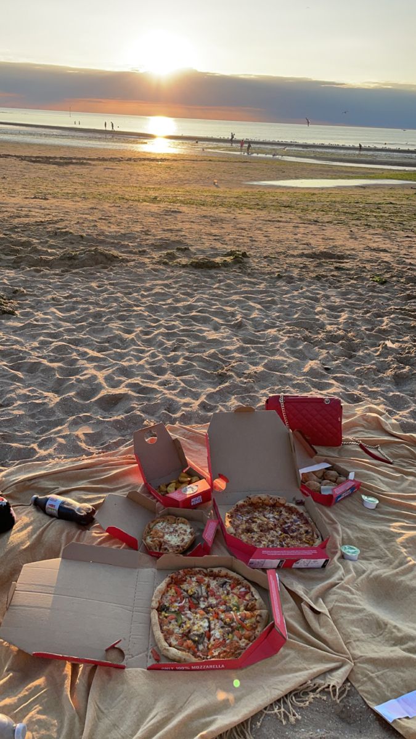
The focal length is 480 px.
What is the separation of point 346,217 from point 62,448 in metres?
11.6

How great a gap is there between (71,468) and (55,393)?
3.86ft

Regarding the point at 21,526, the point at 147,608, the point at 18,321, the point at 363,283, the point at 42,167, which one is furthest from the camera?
the point at 42,167

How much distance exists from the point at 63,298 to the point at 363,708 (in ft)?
18.3

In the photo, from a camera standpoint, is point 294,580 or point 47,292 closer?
point 294,580

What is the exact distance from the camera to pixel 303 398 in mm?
3531

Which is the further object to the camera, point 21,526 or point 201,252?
point 201,252

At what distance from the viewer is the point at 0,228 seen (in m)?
9.17

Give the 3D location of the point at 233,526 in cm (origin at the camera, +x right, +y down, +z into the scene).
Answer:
(15, 93, 282)

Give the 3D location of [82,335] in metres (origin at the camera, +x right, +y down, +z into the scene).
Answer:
(-1.41, -0.38, 5.39)

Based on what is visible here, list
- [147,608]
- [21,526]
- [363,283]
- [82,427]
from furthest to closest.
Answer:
[363,283]
[82,427]
[21,526]
[147,608]

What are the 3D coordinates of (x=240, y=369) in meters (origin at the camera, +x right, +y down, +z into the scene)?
(0.33, 0.00, 4.89)

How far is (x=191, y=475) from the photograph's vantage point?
10.8 feet

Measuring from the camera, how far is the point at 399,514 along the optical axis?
3.09 m

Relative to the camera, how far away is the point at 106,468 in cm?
340

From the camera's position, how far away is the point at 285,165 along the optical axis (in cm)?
3238

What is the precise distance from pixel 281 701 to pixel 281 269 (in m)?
6.83

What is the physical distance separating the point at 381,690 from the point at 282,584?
618 millimetres

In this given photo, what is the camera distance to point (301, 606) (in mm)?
2404

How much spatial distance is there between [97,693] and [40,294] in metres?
5.39

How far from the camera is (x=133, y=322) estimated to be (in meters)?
5.83

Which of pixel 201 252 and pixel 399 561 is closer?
pixel 399 561

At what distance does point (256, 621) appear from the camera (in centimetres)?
224
